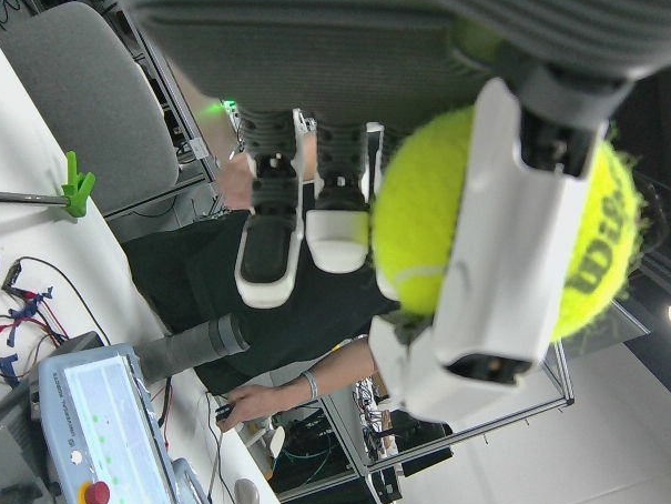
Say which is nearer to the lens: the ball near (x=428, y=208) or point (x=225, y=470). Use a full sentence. Looking at the ball near (x=428, y=208) and point (x=225, y=470), what sits nearer the lens is the ball near (x=428, y=208).
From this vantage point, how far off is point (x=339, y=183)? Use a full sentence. The depth of point (x=339, y=183) is 18 centimetres.
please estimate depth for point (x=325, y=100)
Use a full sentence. The estimated depth of point (x=325, y=100) from the camera is 10 centimetres.
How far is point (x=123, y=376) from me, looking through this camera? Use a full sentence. The camera depth at point (x=123, y=376) is 80 centimetres.
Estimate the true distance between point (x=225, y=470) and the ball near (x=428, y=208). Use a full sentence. The ball near (x=428, y=208) lies at a distance from point (x=225, y=470) of about 124 centimetres.
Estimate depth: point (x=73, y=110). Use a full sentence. From the viewpoint of this photo, point (x=73, y=110) is 118 centimetres away.
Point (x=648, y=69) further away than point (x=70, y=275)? No
